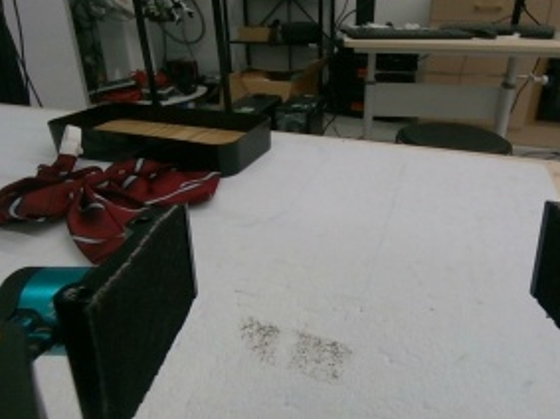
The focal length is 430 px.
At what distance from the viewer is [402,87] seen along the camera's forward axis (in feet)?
5.941

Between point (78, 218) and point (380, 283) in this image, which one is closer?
point (380, 283)

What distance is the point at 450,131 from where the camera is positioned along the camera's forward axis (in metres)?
1.213

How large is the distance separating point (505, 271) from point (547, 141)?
2.555m

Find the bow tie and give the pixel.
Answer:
[92,198]

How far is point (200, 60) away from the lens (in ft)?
11.133

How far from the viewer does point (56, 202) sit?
0.304m

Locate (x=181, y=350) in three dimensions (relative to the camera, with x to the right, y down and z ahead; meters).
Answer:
(-0.043, 0.063, 0.195)

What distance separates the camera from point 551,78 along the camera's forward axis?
2220 mm

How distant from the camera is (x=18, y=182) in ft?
1.002

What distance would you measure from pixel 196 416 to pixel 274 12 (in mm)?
3355

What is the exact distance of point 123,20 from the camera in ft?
9.277

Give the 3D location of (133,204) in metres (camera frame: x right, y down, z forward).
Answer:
(-0.104, -0.004, 0.318)

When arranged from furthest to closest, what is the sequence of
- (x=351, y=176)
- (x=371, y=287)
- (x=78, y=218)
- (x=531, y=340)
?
(x=351, y=176)
(x=78, y=218)
(x=371, y=287)
(x=531, y=340)

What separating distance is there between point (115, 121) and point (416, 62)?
7.845 feet

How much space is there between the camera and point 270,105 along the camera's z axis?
1.837 m

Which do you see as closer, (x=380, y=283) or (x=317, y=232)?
(x=380, y=283)

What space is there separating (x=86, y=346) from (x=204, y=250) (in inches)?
8.08

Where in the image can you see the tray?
(167, 139)
